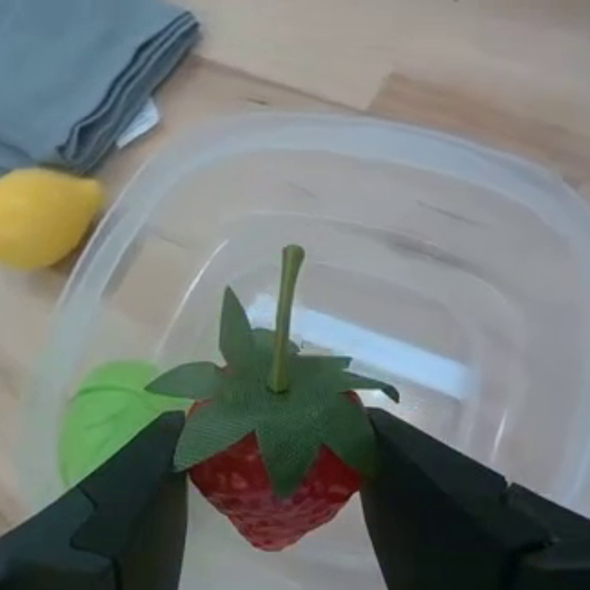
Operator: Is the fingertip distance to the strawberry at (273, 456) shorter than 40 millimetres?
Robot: yep
